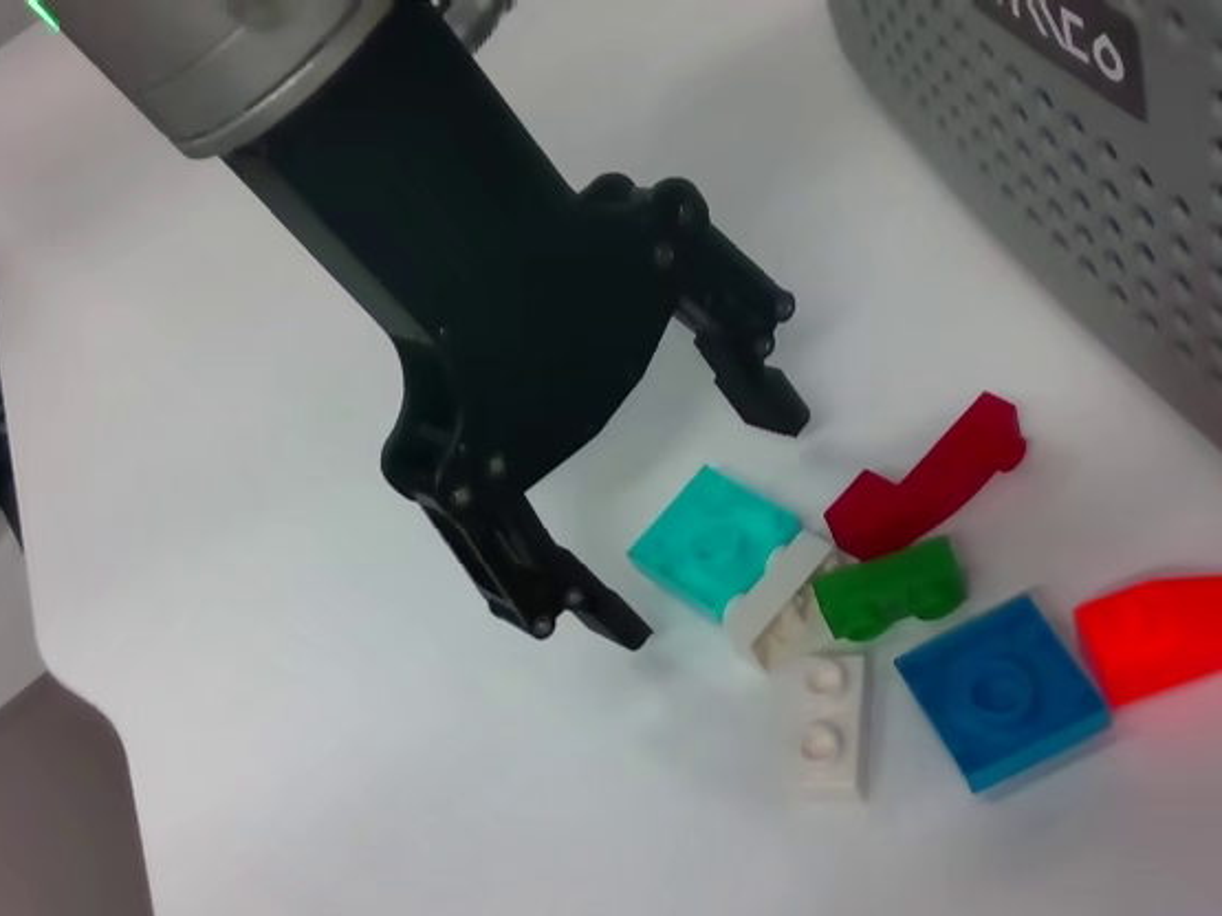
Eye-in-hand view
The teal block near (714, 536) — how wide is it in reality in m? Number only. 0.034
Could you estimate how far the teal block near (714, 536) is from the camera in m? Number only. 0.333
